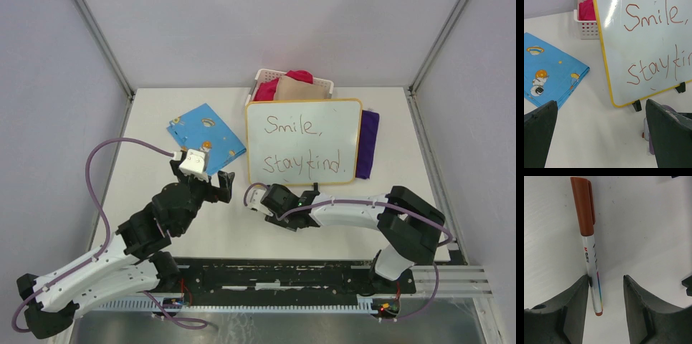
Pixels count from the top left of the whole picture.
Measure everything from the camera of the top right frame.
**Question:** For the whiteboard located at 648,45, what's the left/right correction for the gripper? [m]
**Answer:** right by 0.110

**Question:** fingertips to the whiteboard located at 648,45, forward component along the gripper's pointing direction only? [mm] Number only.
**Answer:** 215

